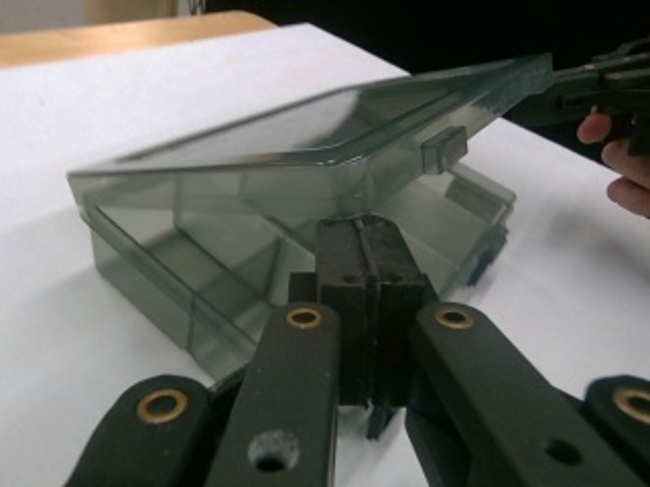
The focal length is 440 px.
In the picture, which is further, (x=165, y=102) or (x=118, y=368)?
(x=165, y=102)

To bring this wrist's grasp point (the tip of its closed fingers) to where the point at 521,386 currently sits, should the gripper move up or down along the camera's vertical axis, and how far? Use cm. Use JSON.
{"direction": "down", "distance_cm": 1.6}

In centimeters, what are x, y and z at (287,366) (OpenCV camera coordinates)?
(-0.5, 1.7, 6.0)

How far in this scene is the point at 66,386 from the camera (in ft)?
0.501

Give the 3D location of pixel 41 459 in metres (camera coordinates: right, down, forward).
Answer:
(-0.090, 0.068, 0.134)

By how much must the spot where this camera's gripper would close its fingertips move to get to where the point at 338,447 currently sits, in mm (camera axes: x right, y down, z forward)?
(0, 74, 52)

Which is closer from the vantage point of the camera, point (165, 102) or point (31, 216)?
point (31, 216)

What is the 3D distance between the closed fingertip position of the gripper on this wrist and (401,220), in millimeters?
117

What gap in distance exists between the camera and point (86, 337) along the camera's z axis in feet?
0.552

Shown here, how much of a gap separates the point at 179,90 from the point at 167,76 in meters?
0.026

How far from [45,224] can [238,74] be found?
24.4 centimetres

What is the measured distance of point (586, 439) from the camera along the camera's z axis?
0.050 meters

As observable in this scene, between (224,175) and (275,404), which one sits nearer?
(275,404)

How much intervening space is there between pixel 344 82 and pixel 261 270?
0.308 metres

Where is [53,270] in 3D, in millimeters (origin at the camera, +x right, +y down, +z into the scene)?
(-118, 12, 187)

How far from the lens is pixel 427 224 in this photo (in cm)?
22.3

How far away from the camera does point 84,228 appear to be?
0.209 metres

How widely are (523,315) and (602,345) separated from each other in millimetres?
47

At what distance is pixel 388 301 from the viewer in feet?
0.251

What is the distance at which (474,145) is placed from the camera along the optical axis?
0.411 m

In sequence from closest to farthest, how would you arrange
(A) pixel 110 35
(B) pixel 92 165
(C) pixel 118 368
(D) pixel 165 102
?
(C) pixel 118 368, (B) pixel 92 165, (D) pixel 165 102, (A) pixel 110 35

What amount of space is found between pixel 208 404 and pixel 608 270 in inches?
13.02

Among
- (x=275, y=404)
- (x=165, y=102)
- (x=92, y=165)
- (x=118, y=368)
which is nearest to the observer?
(x=275, y=404)

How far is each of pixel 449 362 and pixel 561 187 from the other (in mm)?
382

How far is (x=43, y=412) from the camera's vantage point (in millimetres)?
145

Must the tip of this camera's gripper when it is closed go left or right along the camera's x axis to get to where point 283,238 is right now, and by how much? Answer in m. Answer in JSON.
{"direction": "left", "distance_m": 0.022}

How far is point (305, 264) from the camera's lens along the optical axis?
0.180 metres
